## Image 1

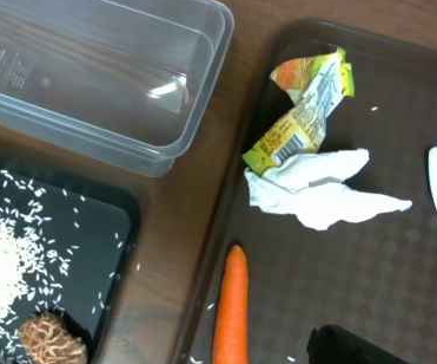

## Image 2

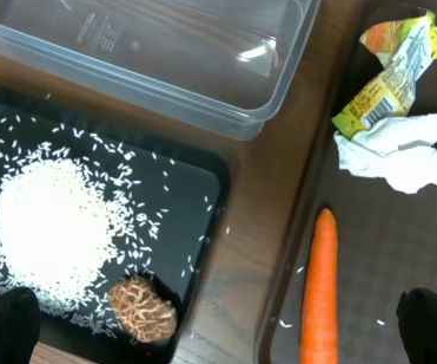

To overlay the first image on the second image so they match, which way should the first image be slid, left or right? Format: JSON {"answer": "right"}
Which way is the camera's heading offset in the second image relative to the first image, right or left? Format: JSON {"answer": "left"}
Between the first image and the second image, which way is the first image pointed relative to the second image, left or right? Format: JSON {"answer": "right"}
